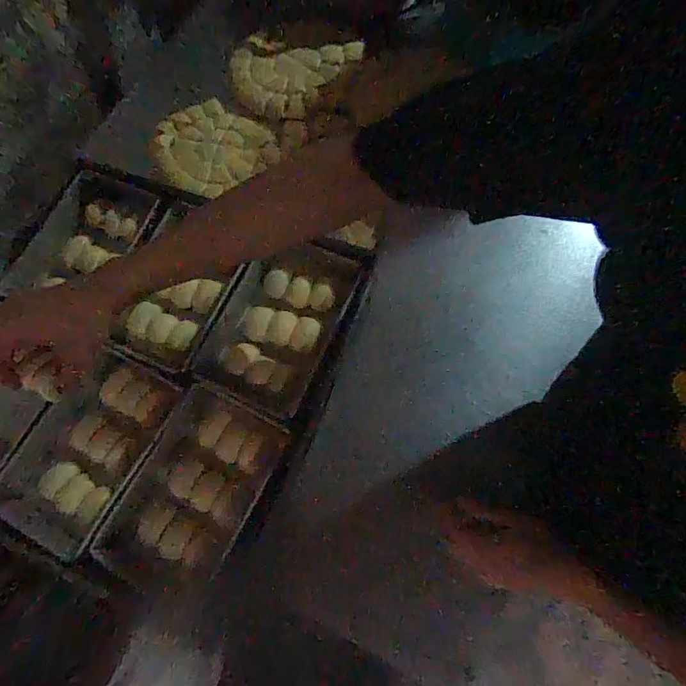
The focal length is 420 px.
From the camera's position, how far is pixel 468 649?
4.280 ft

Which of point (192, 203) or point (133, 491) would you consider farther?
point (192, 203)

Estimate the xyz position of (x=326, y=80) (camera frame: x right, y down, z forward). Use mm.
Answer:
(-27, -438, 710)

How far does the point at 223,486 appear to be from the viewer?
1.593ft

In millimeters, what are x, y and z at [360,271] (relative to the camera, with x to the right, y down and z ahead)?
(21, -87, 511)

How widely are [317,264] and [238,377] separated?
17.2 centimetres

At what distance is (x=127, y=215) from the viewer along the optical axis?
58.2 cm

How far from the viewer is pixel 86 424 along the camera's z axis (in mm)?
518

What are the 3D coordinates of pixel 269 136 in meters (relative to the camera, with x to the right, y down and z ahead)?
(-0.120, -0.334, 0.687)

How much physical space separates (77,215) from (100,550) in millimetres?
414

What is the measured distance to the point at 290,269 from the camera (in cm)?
54.7

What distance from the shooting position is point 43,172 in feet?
1.75

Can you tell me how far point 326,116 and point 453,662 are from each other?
59.11 inches

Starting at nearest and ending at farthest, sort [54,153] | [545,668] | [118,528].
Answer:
[118,528], [54,153], [545,668]

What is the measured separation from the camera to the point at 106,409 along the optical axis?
0.52 m

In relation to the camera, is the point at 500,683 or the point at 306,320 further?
the point at 500,683

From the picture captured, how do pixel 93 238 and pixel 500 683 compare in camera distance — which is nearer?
pixel 93 238

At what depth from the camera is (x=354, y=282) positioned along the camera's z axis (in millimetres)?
516

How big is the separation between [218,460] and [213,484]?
27 millimetres

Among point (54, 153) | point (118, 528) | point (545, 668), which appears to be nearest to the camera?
point (118, 528)

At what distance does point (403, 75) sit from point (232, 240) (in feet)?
1.26

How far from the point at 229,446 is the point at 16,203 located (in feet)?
1.33

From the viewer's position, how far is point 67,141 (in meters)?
0.54
